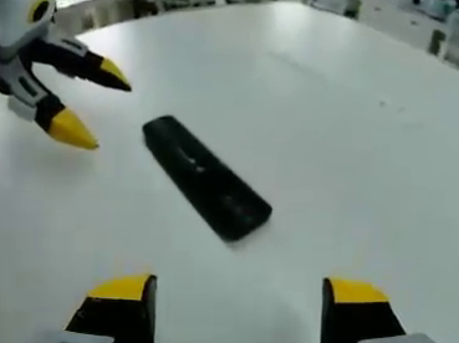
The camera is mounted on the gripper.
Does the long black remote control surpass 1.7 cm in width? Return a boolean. true
